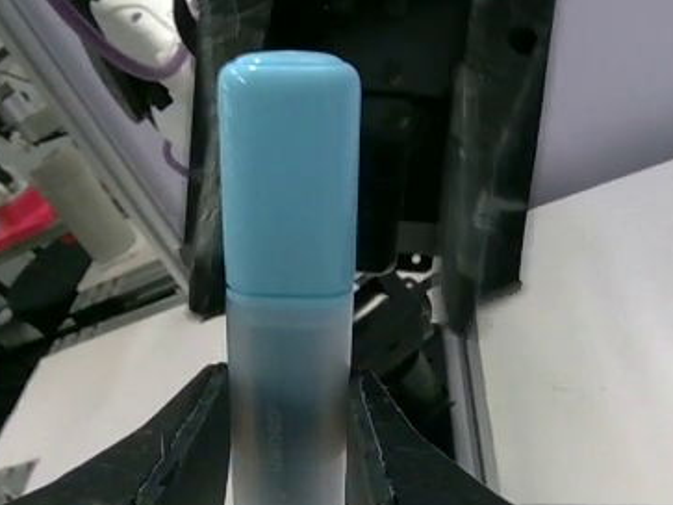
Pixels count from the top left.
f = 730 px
- distance from camera to pixel column 401, row 52 in millimetres?
= 202
- Is pixel column 123, row 218 less than 3000 mm out from the lens? Yes or no?
= Yes
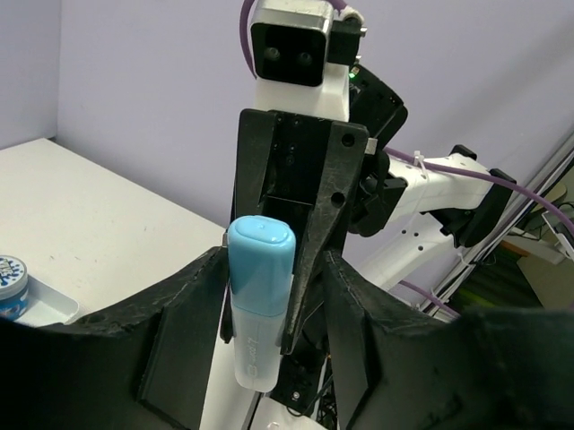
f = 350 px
- distance from camera to pixel column 532, row 250 in millimetres?
= 744
- Is pixel column 408, row 192 less than 200 mm out from the lens? Yes or no?
= No
